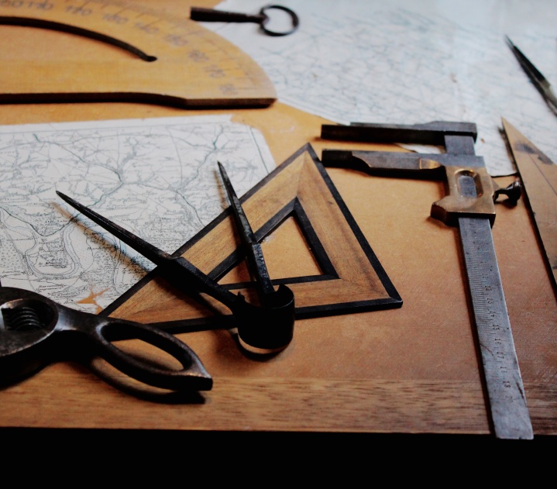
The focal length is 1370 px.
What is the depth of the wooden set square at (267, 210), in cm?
73.0
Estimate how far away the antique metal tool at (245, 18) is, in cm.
94.7
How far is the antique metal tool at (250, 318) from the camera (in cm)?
69.0
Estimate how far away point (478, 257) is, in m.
0.763
